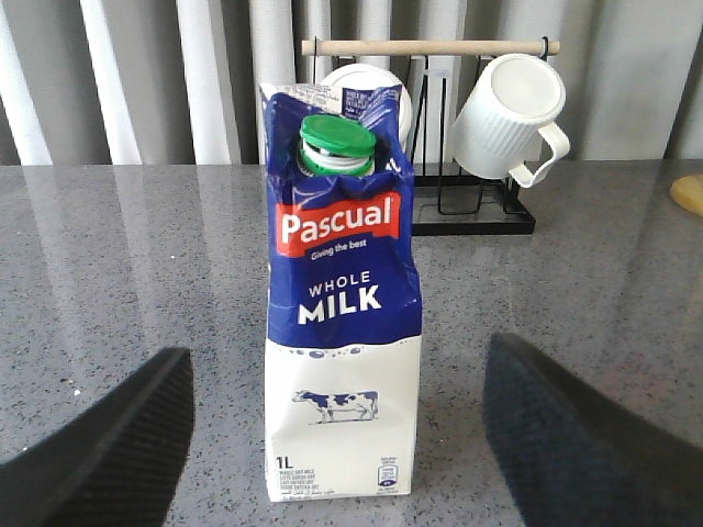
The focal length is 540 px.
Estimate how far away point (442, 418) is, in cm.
33.6
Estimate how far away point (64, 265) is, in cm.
49.0
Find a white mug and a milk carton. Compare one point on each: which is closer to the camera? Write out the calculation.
White mug: pixel (513, 104), depth: about 46.8 cm
Milk carton: pixel (345, 304), depth: about 22.4 cm
Comparison: 22.4 < 46.8
Closer to the camera: milk carton
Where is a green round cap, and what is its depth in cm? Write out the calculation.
Pixel: (335, 134)
Edges: (302, 126), (374, 144)
Size in the image = sqrt((374 - 302)^2 + (144 - 126)^2) = 74 px
Real size: about 2.8 cm
Distance from the camera = focal length * real size / size in the image = 540 * 2.8 / 74 = 20.4 cm
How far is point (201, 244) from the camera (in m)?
0.523
